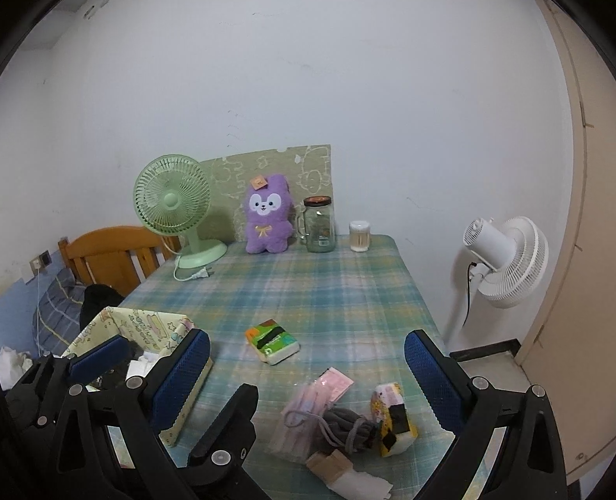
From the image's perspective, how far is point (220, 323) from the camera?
405 mm

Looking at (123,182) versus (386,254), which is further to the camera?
(123,182)

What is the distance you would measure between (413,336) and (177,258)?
0.73m

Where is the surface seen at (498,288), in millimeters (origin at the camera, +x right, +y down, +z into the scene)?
(532, 97, 511)

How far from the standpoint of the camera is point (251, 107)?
0.60m

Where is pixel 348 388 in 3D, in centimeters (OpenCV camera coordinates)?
(5.1, 17.3, 26.3)

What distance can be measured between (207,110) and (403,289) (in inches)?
28.62

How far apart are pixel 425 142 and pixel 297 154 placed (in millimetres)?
380

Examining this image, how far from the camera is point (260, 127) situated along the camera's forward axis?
624mm

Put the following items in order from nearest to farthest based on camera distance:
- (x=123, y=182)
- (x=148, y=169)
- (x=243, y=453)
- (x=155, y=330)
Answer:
(x=243, y=453) < (x=155, y=330) < (x=148, y=169) < (x=123, y=182)

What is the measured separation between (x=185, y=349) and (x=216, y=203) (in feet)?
2.35

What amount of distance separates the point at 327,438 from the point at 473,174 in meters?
0.80

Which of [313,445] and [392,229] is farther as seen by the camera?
[392,229]

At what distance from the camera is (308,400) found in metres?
0.23

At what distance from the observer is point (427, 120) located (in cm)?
57.0

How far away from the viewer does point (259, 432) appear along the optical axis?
0.21m

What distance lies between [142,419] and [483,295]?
789mm

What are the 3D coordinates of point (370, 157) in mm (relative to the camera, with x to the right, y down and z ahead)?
(177, -265, 638)

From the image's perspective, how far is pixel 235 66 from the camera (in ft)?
1.77

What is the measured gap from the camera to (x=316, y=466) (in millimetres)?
162

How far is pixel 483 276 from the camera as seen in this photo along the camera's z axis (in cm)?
57.7

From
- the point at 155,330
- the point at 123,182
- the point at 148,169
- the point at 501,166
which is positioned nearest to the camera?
the point at 155,330

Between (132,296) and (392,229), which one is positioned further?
(392,229)
